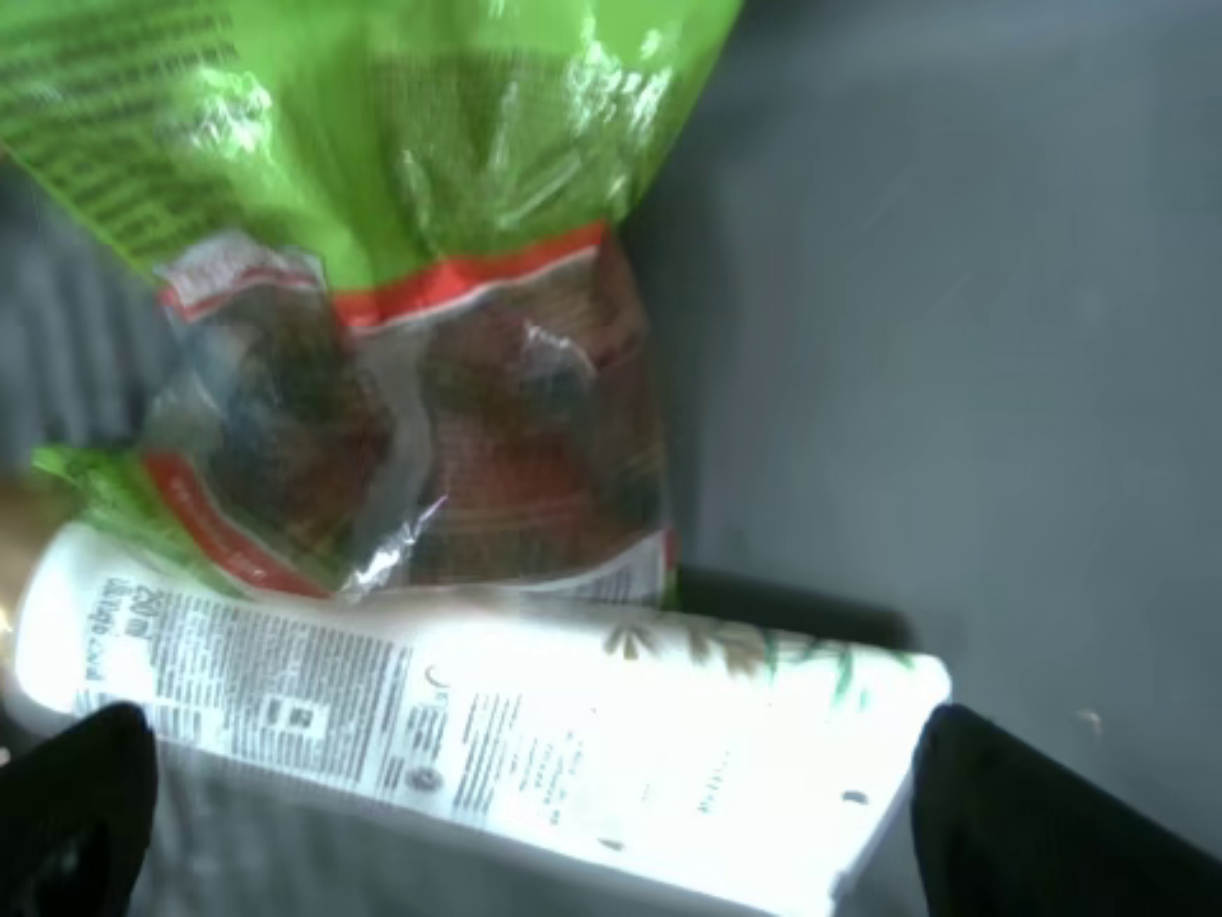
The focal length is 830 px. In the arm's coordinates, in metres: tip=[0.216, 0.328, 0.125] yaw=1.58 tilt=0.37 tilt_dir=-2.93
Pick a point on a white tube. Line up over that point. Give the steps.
White tube: at (472, 727)
Spot straight below the gripper: (543, 599)
Error right in the image ~ -0.014 m
Error up in the image ~ -0.027 m
Image right, in the arm's axes = (cos(yaw), sin(yaw)) = (cos(1.58), sin(1.58)) = (-0.009, 1.000)
Image up, in the arm's axes = (-sin(yaw), cos(yaw)) = (-1.000, -0.009)
Move = error right * image right + error up * image up = -0.014 * (-0.009, 1.000) + (-0.027) * (-1.000, -0.009) = (0.027, -0.014) m
Goal = tip + move = (0.216, 0.328) + (0.027, -0.014) = (0.243, 0.314) m
Distance to move = sqrt(0.027**2 + (-0.014)**2) = 0.030 m
Already lined up (within 0.02 m)? 0.030 >= 0.02, so no
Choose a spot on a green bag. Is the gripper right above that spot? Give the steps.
Green bag: at (339, 154)
Spot straight below the gripper: (543, 599)
Error right in the image ~ -0.035 m
Error up in the image ~ 0.081 m
Image right, in the arm's axes = (cos(yaw), sin(yaw)) = (cos(1.58), sin(1.58)) = (-0.009, 1.000)
Image up, in the arm's axes = (-sin(yaw), cos(yaw)) = (-1.000, -0.009)
Move = error right * image right + error up * image up = -0.035 * (-0.009, 1.000) + 0.081 * (-1.000, -0.009) = (-0.081, -0.036) m
Goal = tip + move = (0.216, 0.328) + (-0.081, -0.036) = (0.135, 0.292) m
Distance to move = sqrt((-0.081)**2 + (-0.036)**2) = 0.089 m
Lined up (within 0.02 m)? 0.089 >= 0.02, so no
